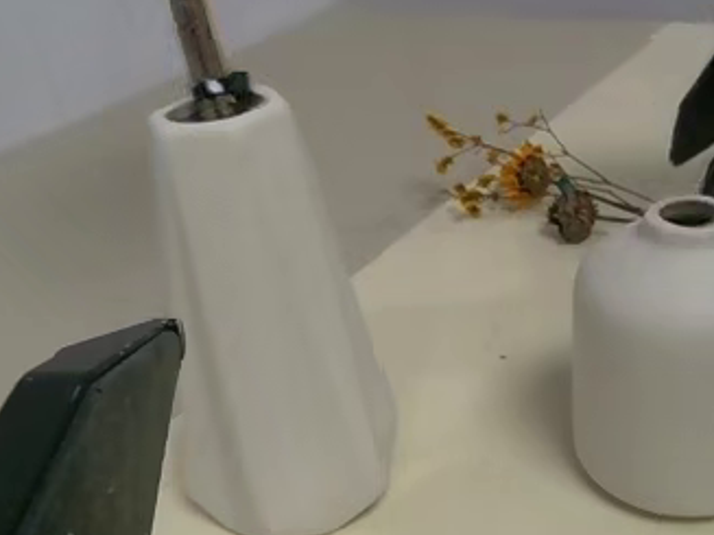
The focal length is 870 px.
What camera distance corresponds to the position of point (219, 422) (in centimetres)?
27.2

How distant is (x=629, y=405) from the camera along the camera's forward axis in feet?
0.846

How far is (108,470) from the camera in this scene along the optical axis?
3.08 inches

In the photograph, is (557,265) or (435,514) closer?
(435,514)

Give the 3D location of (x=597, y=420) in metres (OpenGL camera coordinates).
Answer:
(0.077, -0.049, -0.272)

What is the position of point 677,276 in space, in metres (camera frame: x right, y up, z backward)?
(0.092, -0.003, -0.244)

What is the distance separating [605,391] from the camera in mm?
263

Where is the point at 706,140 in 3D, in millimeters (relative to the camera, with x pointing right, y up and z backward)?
(172, 63, -420)

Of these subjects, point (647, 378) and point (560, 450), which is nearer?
point (647, 378)

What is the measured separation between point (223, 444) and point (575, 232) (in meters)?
0.239

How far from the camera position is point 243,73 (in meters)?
0.260

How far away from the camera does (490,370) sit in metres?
0.361

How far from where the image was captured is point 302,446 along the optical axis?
0.895ft

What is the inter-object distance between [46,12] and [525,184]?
1.445 feet

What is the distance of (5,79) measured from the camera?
2.250 ft

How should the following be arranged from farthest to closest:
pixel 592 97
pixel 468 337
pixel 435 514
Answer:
pixel 592 97 > pixel 468 337 > pixel 435 514

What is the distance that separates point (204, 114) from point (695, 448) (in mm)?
177

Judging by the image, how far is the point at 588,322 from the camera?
26.1 centimetres

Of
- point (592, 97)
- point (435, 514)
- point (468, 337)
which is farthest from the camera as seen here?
point (592, 97)

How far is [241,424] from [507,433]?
110 mm

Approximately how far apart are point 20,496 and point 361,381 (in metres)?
0.221

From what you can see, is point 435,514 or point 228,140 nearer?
point 228,140
